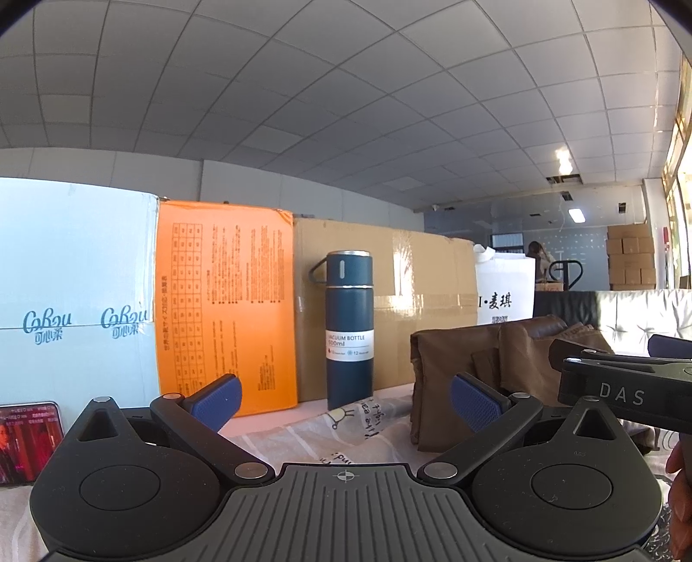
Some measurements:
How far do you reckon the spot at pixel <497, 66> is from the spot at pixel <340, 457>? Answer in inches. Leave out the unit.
106.8
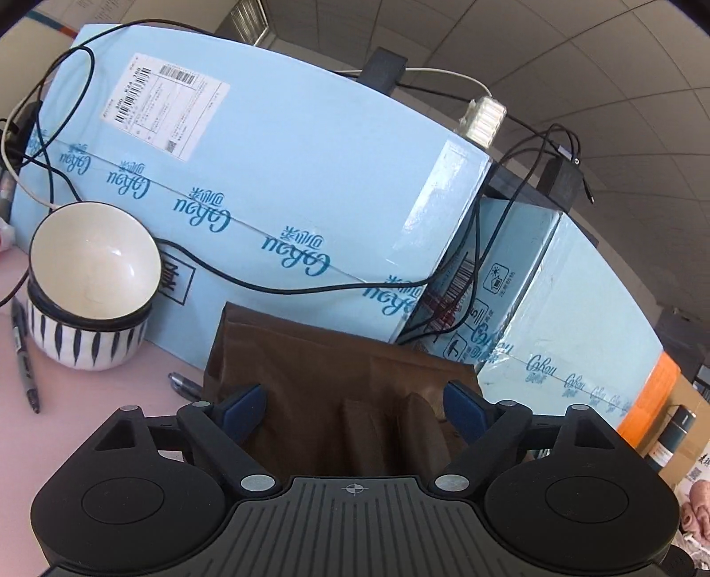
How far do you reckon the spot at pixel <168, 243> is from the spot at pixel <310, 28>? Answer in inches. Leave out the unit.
148.6
